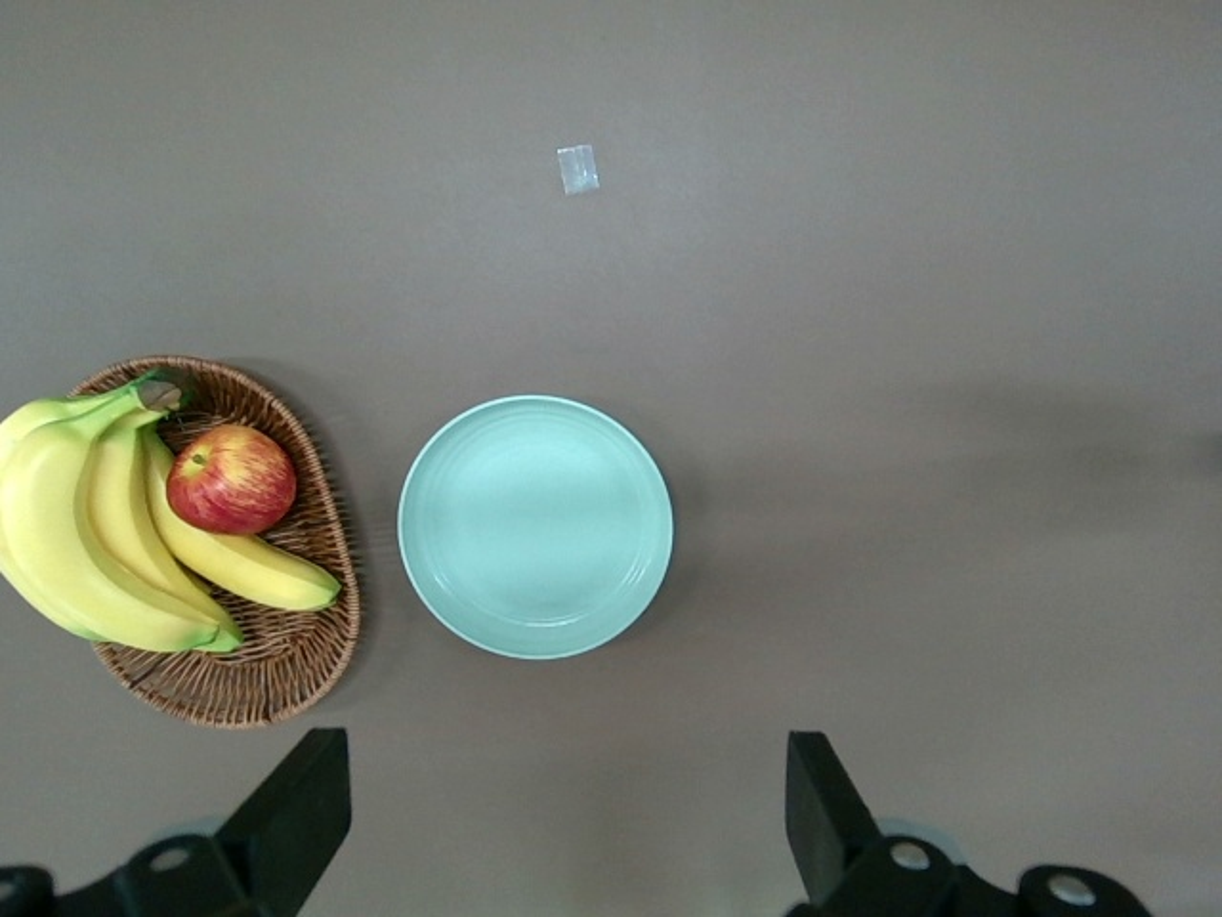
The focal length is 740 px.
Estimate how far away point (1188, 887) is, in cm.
61.9
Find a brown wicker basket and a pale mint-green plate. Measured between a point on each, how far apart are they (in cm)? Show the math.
Brown wicker basket: pixel (289, 671), depth ≈ 56.5 cm
Pale mint-green plate: pixel (535, 528), depth ≈ 55.5 cm
Difference across the image ≈ 22.1 cm
Depth difference = 56.5 - 55.5 = 1.0 cm
Straight-line distance = √(difference across the image² + depth difference²) = √(22.1² + 1.0²) = 22.1 cm
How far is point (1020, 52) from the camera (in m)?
0.494
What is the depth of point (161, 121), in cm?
50.2
